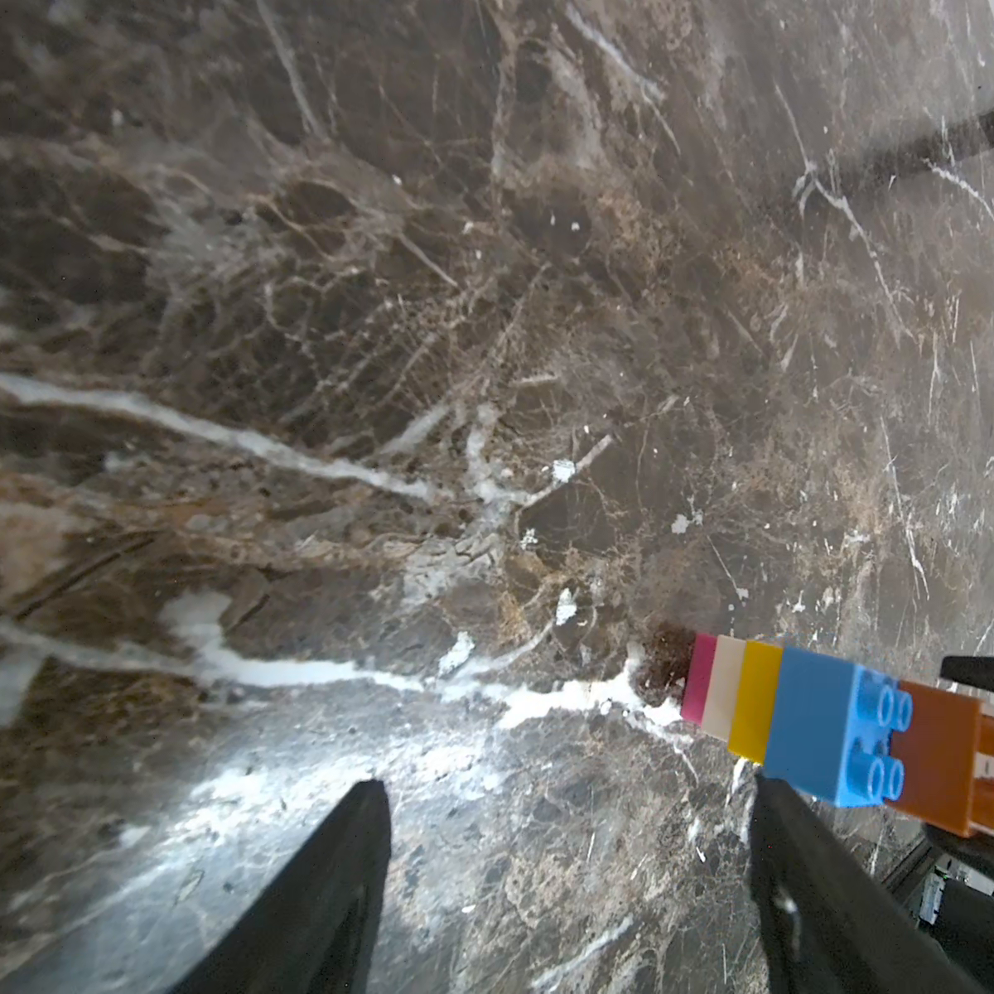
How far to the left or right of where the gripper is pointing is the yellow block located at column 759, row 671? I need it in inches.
Right by 2.3 in
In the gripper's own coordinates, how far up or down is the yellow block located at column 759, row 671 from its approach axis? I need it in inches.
Down by 1.2 in
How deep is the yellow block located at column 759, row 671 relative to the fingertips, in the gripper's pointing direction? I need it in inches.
2.6 in
